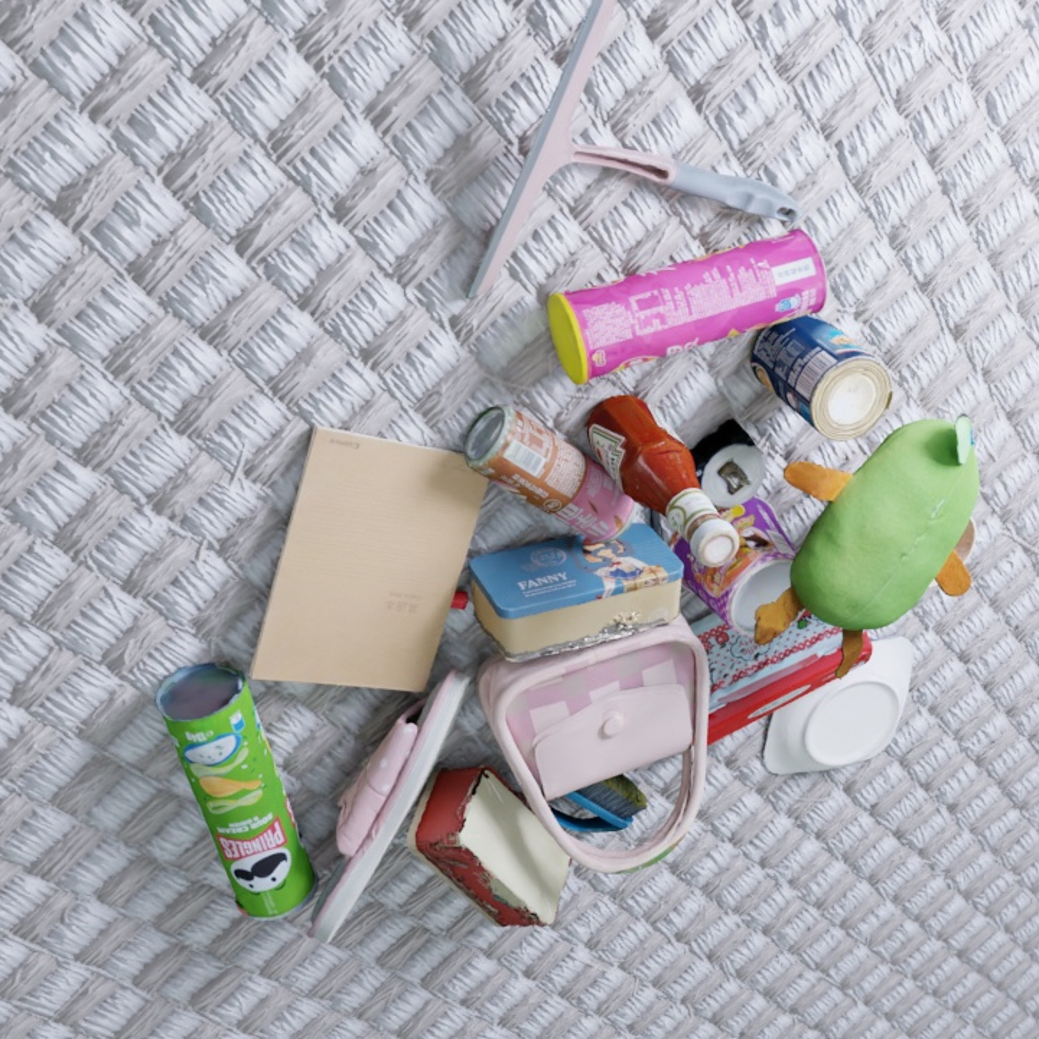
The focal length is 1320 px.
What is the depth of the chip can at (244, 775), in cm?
109.1
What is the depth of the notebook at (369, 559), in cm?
105.2
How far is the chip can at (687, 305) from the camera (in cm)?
102.9
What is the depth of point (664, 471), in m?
0.987
